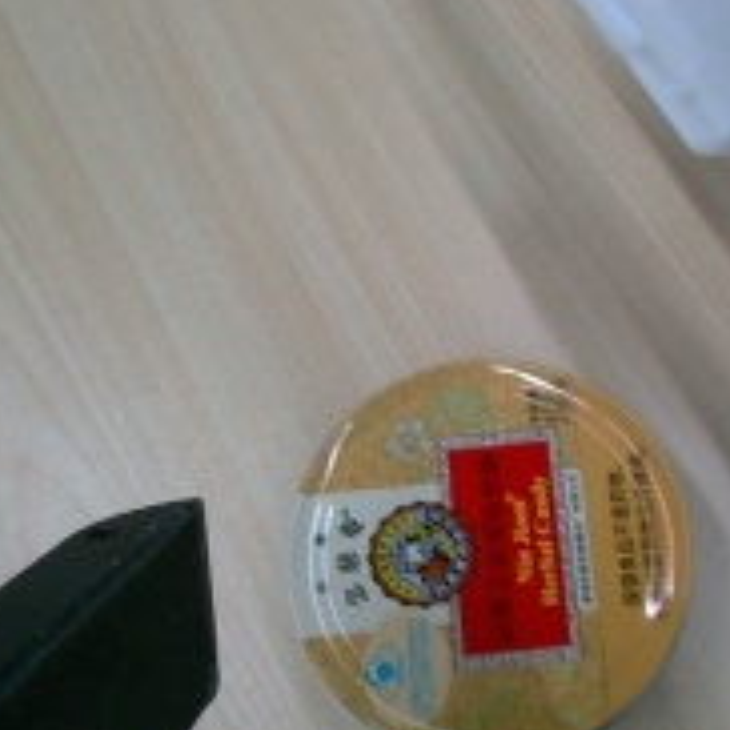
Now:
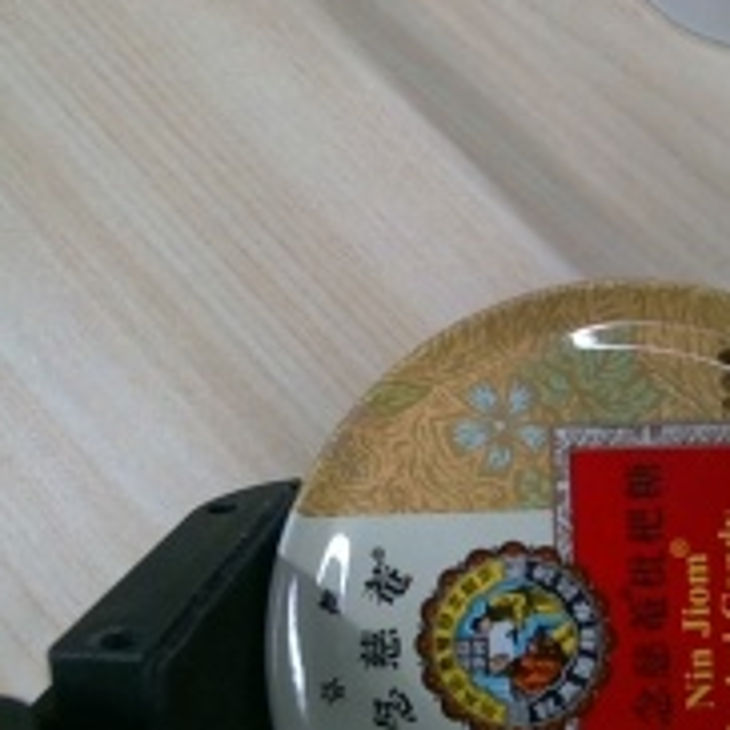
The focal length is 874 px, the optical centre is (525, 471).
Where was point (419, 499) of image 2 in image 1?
moved
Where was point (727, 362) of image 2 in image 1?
moved
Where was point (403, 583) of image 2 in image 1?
moved
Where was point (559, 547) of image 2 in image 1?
moved
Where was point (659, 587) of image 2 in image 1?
moved
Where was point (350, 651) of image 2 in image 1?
moved
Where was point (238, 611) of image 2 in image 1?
on the gripper
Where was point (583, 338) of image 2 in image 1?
moved
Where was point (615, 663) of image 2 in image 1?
moved
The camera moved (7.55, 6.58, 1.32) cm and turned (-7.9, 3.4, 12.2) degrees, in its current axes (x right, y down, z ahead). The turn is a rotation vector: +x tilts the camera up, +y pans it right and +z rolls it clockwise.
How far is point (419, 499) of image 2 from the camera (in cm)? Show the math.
In image 1: it moved, so can't triangulate
Depth by eye ≈ 7.3 cm
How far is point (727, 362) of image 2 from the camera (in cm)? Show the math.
In image 1: it moved, so can't triangulate
Depth by eye ≈ 7.5 cm
